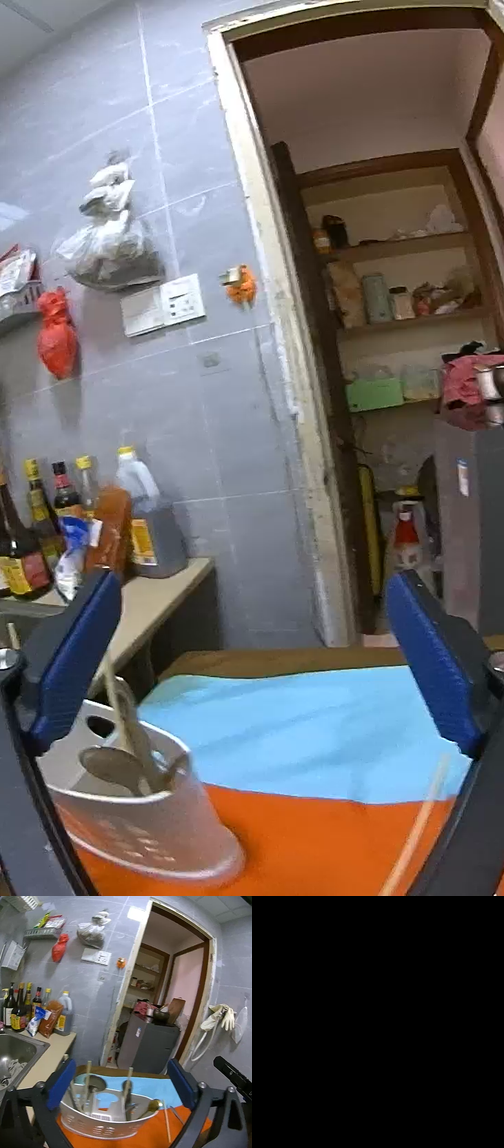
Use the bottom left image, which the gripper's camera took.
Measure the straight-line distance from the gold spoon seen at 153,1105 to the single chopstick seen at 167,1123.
Around 17.6 centimeters.
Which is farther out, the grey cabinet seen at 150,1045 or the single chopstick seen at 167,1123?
Looks like the grey cabinet.
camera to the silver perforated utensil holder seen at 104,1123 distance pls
Depth: 13.8 centimeters.
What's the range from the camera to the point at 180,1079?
8.5 centimeters.
